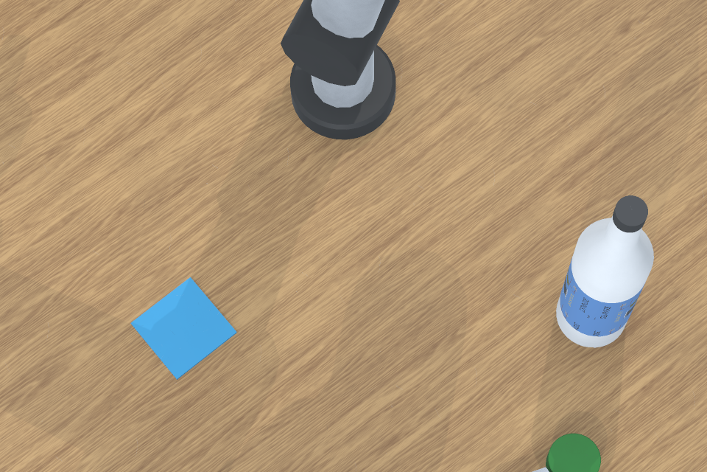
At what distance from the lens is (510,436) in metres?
1.744

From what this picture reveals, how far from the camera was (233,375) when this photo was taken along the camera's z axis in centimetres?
177.1

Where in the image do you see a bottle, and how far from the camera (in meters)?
(606, 276), 1.591 meters

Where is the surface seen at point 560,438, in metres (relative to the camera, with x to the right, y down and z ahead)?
(0.214, 0.208, 1.715)

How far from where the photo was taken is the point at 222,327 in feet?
5.865

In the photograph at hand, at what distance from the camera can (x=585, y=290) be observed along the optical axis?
5.360 feet

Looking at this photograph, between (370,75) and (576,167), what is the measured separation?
253mm

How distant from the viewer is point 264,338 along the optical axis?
5.858 feet

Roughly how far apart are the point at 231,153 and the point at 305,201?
102mm

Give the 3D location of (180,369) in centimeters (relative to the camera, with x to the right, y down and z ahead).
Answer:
(-18.4, 14.2, 177.2)

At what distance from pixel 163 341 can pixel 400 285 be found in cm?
26.3

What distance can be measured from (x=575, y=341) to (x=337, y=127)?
0.350m

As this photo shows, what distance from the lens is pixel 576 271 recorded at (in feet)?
5.339

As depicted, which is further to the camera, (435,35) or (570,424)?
(435,35)

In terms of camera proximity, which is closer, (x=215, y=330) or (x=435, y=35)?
(x=215, y=330)

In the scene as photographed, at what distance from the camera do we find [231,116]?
187.9 centimetres

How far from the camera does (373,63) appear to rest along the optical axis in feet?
5.953
